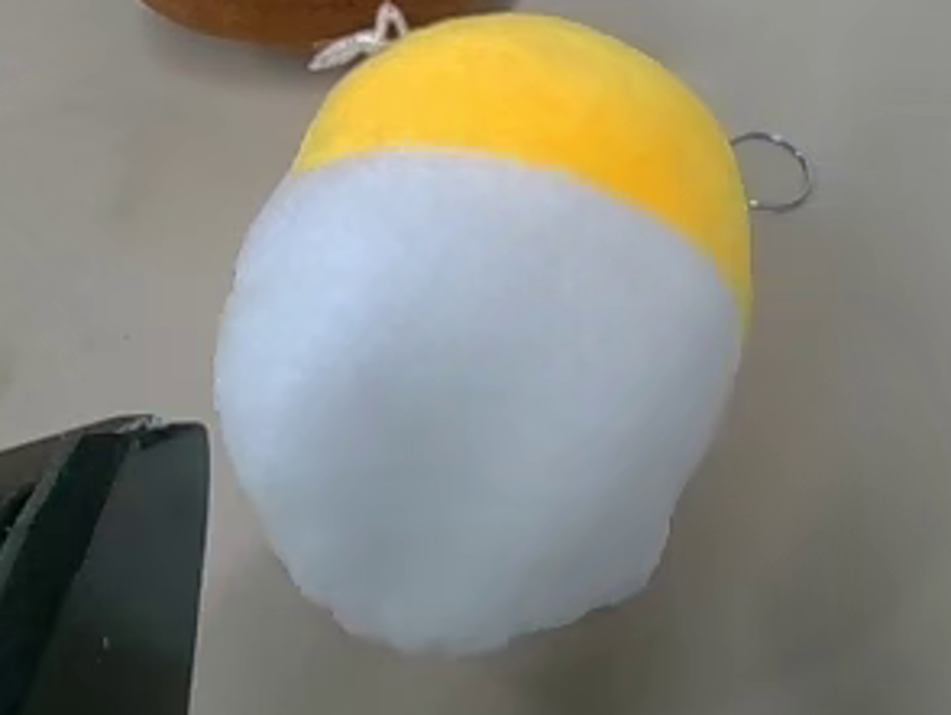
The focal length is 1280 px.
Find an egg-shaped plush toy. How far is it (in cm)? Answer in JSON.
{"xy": [483, 328], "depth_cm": 13.1}
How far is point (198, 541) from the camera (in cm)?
10.0
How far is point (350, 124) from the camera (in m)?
0.153
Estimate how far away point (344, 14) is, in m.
0.209
